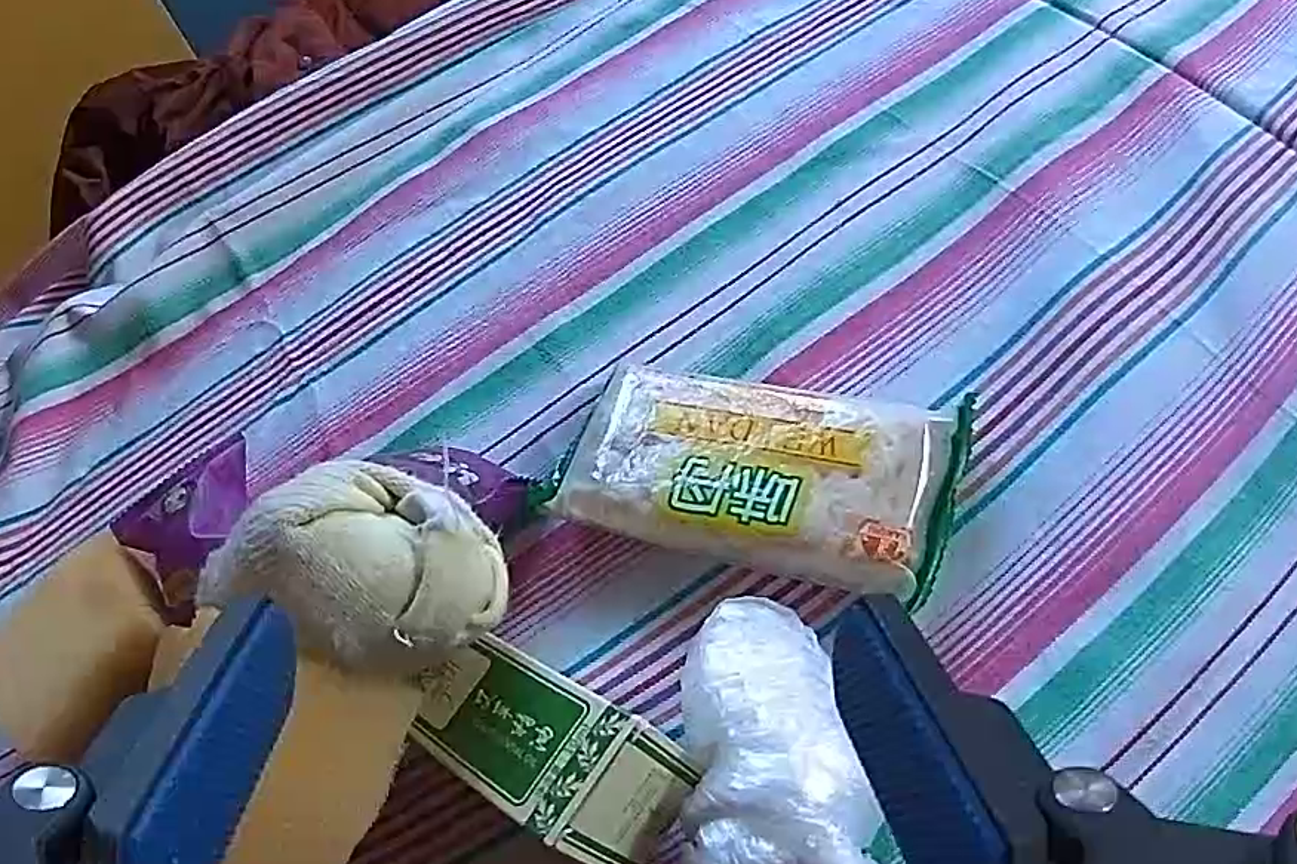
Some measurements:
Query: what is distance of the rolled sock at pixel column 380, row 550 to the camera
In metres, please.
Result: 0.18
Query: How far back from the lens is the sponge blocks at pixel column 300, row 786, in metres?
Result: 0.16
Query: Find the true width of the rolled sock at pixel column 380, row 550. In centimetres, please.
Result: 6
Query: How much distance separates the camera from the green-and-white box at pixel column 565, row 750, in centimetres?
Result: 17
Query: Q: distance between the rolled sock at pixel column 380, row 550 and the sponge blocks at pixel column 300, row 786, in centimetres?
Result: 5
